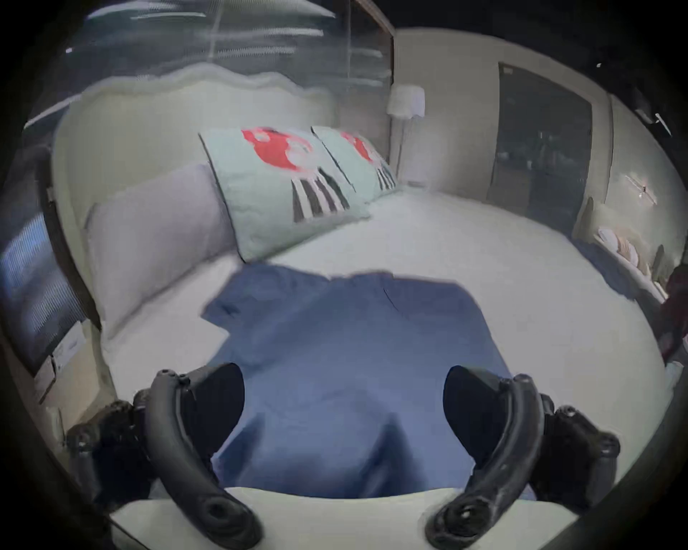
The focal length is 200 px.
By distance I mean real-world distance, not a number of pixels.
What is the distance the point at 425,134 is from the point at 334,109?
1.569m

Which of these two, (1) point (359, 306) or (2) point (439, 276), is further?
(2) point (439, 276)

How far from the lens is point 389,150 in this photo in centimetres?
227.0

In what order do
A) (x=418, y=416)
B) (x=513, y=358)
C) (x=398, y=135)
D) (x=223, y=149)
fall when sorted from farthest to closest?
1. (x=398, y=135)
2. (x=223, y=149)
3. (x=513, y=358)
4. (x=418, y=416)

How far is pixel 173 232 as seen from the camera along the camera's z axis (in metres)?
0.309

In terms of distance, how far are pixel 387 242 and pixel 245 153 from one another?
0.400m

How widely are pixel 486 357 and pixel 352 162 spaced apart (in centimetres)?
77.5

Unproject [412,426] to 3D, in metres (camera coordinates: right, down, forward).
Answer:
(0.065, 0.143, 0.152)

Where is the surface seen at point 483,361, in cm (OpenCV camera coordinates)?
(17.6, 10.9, 20.5)

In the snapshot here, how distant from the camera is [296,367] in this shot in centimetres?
20.3

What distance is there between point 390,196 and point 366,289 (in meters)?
0.723

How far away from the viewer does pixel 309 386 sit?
18.8 cm

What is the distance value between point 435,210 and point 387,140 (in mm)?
1987

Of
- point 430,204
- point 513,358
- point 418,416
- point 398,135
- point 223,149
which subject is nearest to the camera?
point 418,416

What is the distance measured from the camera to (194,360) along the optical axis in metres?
0.196

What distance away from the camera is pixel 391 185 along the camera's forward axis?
0.869 metres

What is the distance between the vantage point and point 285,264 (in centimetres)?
38.5

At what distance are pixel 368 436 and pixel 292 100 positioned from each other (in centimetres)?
124.3

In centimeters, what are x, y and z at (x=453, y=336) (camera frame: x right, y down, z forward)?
(14.4, 8.0, 23.6)

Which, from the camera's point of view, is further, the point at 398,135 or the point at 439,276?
the point at 398,135

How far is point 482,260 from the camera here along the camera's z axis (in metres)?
0.420

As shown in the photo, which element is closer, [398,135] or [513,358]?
[513,358]

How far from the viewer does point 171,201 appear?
30.6 centimetres
